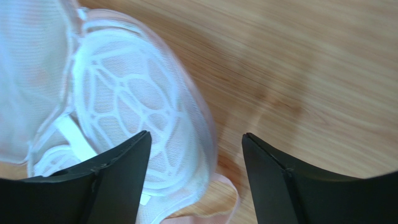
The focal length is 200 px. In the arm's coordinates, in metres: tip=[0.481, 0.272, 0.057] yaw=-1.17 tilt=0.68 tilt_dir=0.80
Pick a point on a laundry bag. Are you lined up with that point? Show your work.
Laundry bag: pixel (135, 112)
Going straight down, the gripper lands at: (207, 120)
Error right in the picture: about -0.072 m
Error up in the picture: about 0.004 m
Picture right, in the arm's axes = (cos(yaw), sin(yaw)) = (cos(-1.17), sin(-1.17)) = (0.390, -0.921)
Picture up, in the arm's axes = (-sin(yaw), cos(yaw)) = (0.921, 0.390)
Move = error right * picture right + error up * picture up = -0.072 * (0.390, -0.921) + 0.004 * (0.921, 0.390) = (-0.024, 0.068) m
New position = tip + move = (0.481, 0.272) + (-0.024, 0.068) = (0.457, 0.340) m
Distance to move = sqrt((-0.024)^2 + 0.068^2) = 0.072 m
Lined up (within 0.02 m)? 0.072 >= 0.02, so no
